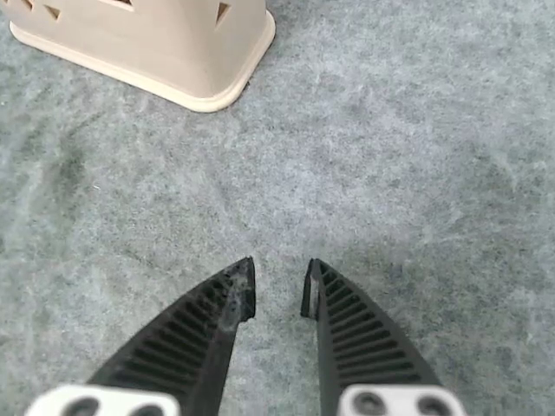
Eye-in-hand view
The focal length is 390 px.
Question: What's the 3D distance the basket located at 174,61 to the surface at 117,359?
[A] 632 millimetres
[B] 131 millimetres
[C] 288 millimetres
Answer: [B] 131 millimetres

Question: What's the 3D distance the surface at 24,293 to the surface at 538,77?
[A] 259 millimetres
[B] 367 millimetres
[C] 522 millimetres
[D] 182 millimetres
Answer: [A] 259 millimetres

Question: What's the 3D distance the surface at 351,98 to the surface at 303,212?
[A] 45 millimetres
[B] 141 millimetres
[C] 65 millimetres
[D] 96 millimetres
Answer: [C] 65 millimetres

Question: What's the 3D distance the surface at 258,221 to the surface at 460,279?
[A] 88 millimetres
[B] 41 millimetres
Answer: [A] 88 millimetres

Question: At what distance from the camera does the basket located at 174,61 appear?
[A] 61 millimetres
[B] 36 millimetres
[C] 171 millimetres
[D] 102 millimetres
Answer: [C] 171 millimetres

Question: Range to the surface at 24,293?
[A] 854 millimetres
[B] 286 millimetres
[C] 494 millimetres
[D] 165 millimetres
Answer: [D] 165 millimetres

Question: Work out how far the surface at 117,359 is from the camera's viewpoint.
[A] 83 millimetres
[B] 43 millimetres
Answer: [A] 83 millimetres

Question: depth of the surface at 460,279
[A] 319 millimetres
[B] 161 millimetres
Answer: [B] 161 millimetres

